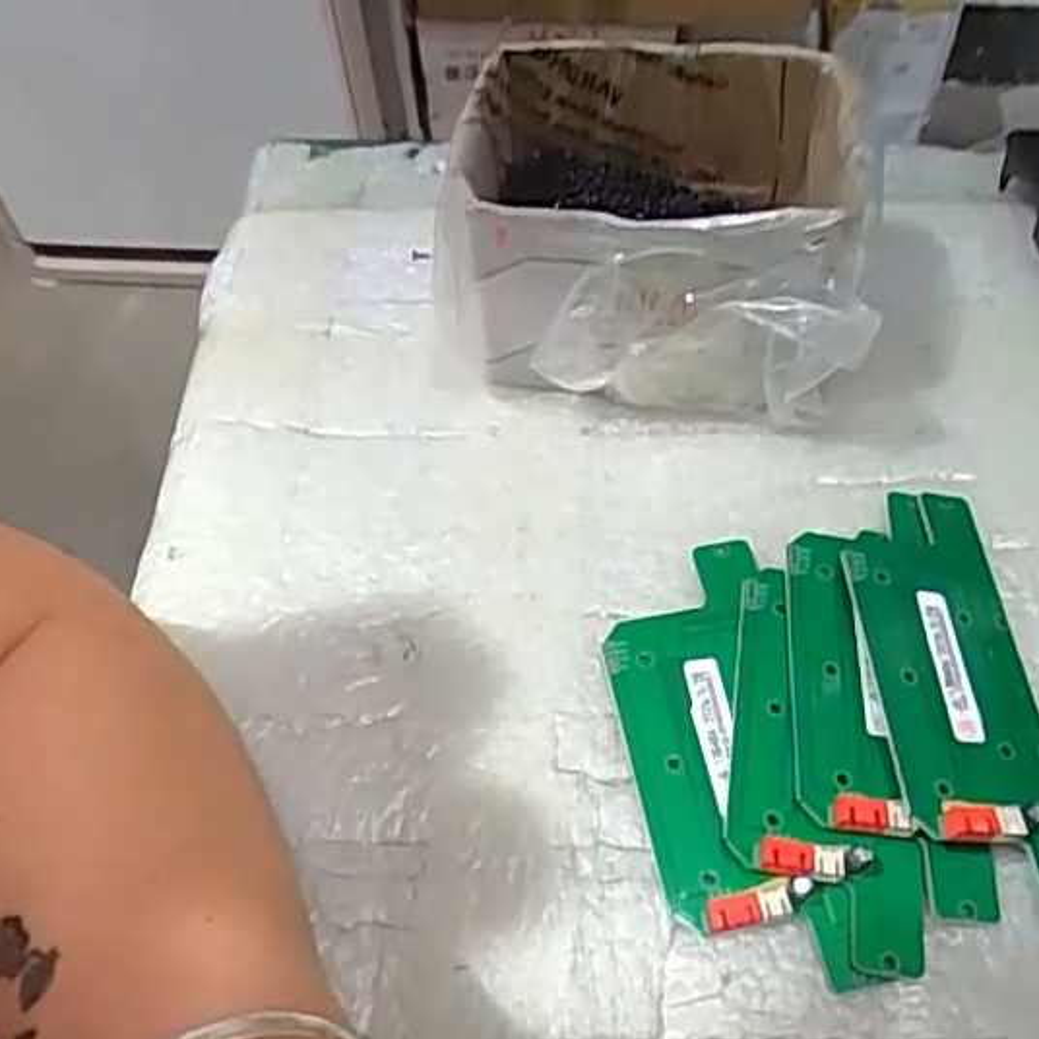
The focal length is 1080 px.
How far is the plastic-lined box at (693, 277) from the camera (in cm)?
37.1
